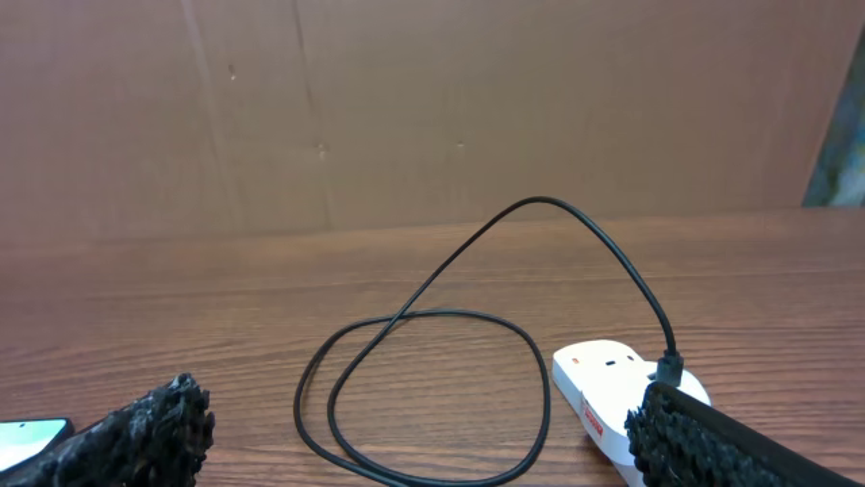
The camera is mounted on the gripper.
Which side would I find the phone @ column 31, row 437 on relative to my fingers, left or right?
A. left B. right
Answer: A
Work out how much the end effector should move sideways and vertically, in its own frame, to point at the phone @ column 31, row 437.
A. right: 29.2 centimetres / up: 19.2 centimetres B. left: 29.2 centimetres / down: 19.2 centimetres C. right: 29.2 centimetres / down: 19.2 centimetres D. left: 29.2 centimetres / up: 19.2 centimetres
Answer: B
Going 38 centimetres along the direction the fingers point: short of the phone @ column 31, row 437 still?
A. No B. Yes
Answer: A
